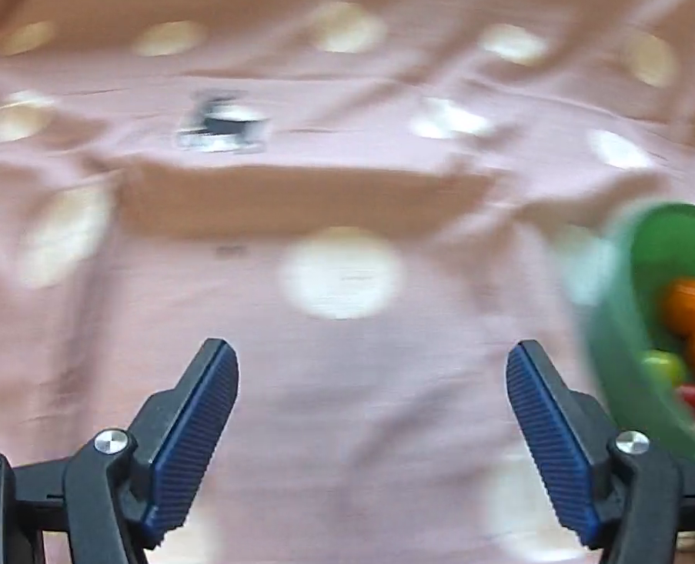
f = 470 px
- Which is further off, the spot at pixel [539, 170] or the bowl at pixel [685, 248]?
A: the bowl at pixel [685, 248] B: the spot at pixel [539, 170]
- B
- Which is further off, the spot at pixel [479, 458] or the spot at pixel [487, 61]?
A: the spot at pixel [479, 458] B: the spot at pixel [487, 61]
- B
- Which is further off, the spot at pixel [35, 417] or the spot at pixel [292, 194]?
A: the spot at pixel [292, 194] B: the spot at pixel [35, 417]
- A
